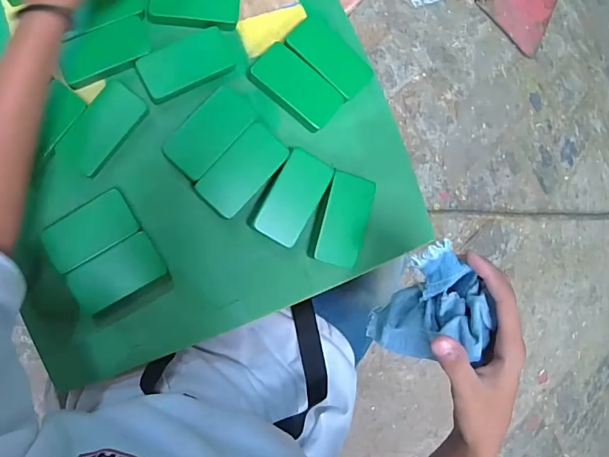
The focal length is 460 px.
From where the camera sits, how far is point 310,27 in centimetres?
40.5

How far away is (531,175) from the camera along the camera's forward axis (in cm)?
96.3

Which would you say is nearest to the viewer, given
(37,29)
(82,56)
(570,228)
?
(37,29)

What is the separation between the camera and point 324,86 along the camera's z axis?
1.322ft

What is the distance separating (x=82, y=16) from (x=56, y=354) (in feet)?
1.03

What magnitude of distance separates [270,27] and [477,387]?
0.35 m

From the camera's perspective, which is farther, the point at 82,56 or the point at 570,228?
the point at 570,228

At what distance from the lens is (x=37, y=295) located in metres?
0.35

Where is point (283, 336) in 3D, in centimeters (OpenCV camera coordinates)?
(-2.1, 11.7, 49.0)

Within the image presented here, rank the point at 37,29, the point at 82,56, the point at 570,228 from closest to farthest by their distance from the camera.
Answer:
the point at 37,29, the point at 82,56, the point at 570,228

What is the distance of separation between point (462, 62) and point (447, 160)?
22.8 cm

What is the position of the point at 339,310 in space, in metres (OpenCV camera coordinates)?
(0.041, 0.091, 0.510)

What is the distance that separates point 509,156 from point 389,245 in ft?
2.18

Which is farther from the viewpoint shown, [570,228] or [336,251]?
[570,228]

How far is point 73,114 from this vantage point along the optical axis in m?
0.34

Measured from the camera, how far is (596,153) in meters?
1.05

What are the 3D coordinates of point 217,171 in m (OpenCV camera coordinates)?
(-0.074, -0.049, 0.383)

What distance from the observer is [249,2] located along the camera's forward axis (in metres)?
0.40

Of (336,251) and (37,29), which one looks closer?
(37,29)

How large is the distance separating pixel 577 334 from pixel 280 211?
1043 mm

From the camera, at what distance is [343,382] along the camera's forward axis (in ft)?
1.55

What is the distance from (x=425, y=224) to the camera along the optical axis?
45.7 cm

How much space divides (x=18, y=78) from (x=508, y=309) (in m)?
0.37
